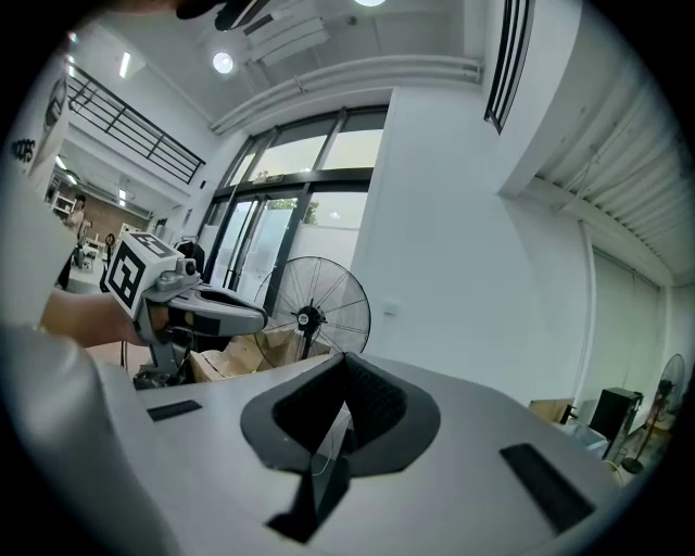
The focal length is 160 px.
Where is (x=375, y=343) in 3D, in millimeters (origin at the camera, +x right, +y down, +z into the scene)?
(203, 506, 1153)

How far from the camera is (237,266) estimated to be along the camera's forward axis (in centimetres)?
215.4

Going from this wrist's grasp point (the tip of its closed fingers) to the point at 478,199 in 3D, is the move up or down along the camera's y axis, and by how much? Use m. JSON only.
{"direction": "up", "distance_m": 0.709}

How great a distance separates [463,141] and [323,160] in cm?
182.1

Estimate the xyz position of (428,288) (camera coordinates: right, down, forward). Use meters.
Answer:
(0.589, 0.095, 1.127)

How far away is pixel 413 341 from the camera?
1.080 meters

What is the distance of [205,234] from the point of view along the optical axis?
8.745 feet

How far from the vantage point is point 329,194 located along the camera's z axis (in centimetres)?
198.9

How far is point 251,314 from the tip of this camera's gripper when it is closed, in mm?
106

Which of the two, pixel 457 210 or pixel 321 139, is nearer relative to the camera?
pixel 457 210

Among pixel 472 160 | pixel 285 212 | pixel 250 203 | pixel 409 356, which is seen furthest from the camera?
pixel 250 203

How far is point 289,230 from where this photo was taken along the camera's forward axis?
1.997 m

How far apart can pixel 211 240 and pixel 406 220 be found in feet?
10.736

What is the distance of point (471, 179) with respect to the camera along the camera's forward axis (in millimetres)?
1164

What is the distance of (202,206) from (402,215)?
4.090 m

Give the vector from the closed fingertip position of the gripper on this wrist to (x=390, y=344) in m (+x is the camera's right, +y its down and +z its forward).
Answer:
(0.317, 0.452, 1.013)

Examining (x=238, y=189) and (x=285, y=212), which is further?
(x=238, y=189)

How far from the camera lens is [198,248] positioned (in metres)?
2.217

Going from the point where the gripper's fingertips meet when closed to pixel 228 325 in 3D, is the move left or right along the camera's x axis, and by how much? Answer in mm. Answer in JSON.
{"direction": "left", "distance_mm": 111}

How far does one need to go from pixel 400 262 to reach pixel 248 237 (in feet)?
7.218

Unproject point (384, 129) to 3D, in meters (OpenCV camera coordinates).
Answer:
(0.452, -1.765, 1.581)

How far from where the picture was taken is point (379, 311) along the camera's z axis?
3.929 feet

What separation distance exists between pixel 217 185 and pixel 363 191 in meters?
3.595

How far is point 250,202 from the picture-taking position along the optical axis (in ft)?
7.932

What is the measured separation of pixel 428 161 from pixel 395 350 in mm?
1729

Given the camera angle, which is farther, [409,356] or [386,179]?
[386,179]

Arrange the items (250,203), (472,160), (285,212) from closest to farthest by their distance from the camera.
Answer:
1. (472,160)
2. (285,212)
3. (250,203)
